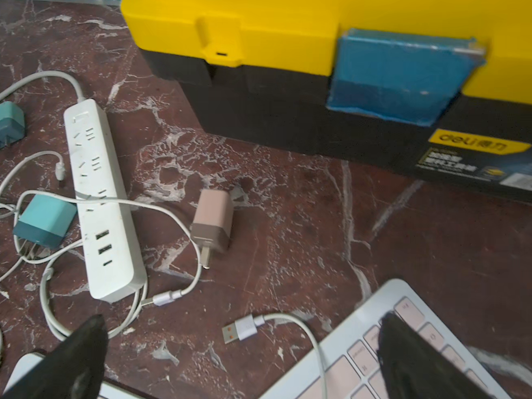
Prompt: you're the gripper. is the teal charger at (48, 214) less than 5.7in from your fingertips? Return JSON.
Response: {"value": false}

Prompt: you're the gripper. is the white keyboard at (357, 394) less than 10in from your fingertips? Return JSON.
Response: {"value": true}

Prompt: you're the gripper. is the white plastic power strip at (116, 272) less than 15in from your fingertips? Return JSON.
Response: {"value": true}

